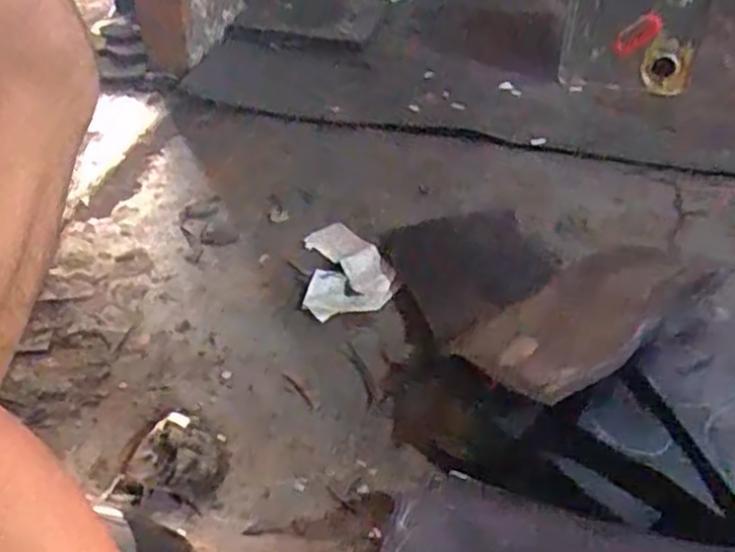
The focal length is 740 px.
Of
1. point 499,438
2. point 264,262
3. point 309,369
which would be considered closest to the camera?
point 499,438

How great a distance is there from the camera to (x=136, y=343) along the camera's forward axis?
866 millimetres

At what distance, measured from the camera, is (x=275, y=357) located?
85.5cm

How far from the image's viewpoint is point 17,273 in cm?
44.4

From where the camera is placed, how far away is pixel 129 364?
33.01 inches

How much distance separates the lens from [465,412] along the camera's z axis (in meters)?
0.742

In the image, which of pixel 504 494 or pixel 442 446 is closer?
pixel 504 494

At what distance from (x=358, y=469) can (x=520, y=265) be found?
418 millimetres

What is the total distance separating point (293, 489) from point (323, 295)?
0.916 ft

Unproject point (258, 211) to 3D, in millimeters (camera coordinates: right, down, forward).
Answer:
(-160, -94, 1084)

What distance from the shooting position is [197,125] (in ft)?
4.505

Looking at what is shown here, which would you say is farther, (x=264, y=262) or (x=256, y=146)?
(x=256, y=146)

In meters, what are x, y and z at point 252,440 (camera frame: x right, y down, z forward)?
(-0.118, 0.168, 0.755)

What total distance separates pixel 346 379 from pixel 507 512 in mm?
275

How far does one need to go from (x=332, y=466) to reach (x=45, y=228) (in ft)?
1.282

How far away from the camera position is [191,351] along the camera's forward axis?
2.823ft

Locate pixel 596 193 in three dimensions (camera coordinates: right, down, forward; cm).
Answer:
(38.9, -14.1, 127.8)

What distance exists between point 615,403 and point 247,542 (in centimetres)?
34.7

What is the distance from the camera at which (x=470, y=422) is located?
728 millimetres

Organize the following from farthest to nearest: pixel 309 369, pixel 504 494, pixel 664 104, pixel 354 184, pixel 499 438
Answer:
pixel 664 104 → pixel 354 184 → pixel 309 369 → pixel 499 438 → pixel 504 494

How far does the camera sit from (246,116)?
1.322 m

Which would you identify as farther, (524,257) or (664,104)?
(664,104)

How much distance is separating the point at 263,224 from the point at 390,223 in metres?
0.219
